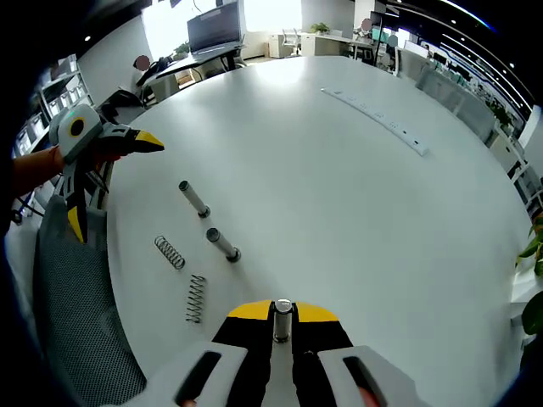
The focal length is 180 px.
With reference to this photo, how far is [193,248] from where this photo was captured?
0.194 meters

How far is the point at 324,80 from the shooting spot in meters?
0.419

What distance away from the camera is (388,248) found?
18.0cm

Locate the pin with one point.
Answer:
(282, 318)

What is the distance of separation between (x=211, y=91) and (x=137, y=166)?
332 mm

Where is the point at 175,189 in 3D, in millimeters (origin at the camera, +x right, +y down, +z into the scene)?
(-160, -42, 240)

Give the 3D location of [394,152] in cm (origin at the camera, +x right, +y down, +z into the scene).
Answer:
(20.1, -11.4, 25.6)

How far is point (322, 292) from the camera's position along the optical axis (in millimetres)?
165

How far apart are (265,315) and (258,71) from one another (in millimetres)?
713

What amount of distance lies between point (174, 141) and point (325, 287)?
1.243 feet

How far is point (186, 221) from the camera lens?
21.1 centimetres

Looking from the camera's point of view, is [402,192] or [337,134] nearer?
[402,192]

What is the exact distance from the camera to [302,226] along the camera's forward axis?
7.87 inches

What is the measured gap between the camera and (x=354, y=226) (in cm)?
19.6

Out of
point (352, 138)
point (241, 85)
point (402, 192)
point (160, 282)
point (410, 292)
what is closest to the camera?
point (410, 292)

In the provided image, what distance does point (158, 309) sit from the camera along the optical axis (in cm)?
15.7

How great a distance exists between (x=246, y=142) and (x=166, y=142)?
196 mm
